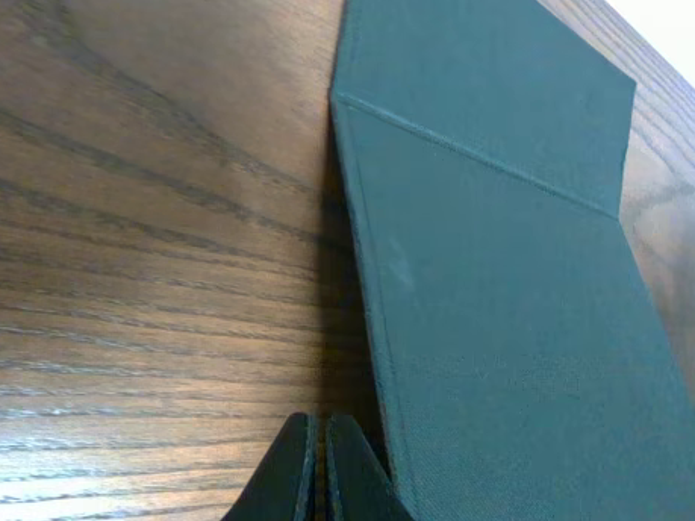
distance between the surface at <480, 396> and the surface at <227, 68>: 4.7 in
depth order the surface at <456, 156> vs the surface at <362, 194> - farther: The surface at <456, 156>
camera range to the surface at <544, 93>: 9.1 in
